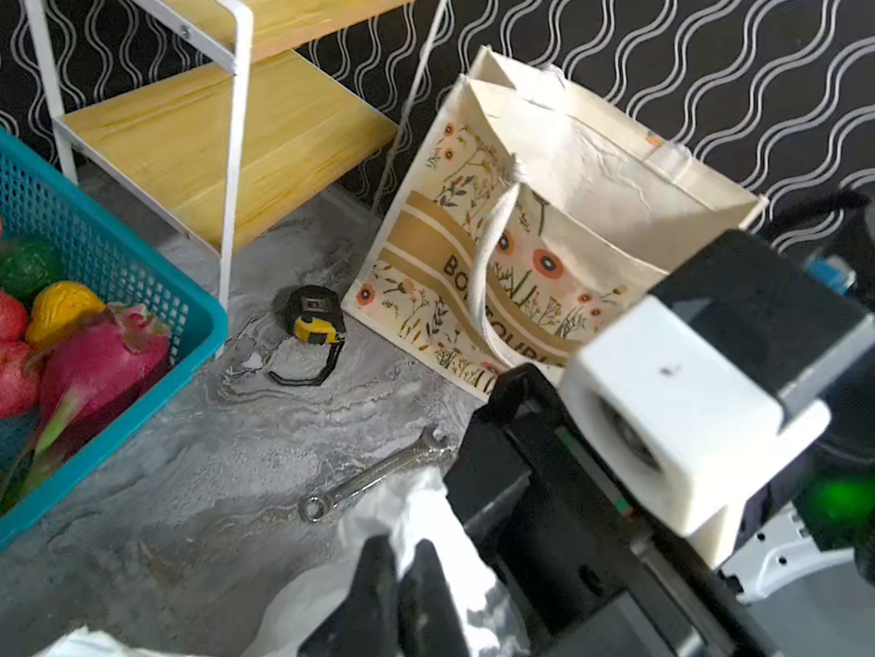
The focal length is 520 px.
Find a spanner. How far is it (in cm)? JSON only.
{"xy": [318, 503], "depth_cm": 49.2}
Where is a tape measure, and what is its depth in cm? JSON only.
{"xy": [313, 307], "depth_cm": 59.1}
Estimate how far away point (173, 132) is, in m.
0.495
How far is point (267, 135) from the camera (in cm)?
53.8
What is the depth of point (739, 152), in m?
0.534
